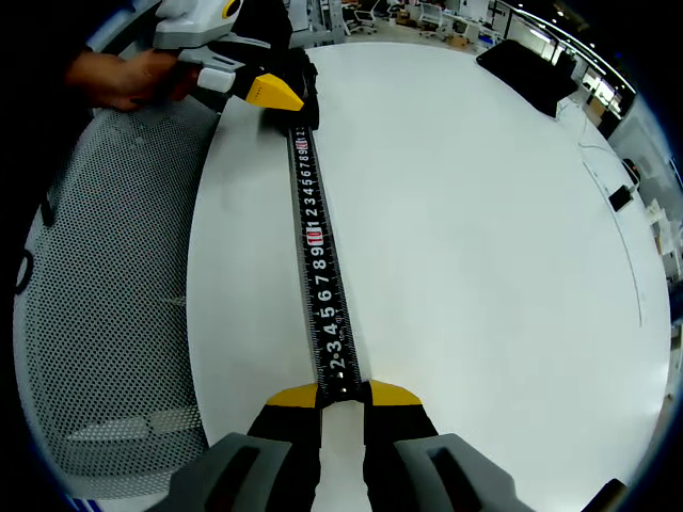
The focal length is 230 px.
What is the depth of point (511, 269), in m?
0.14
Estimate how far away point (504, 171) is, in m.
0.17
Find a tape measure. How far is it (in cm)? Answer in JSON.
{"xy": [331, 335], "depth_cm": 11.5}
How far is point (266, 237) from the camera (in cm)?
16.1
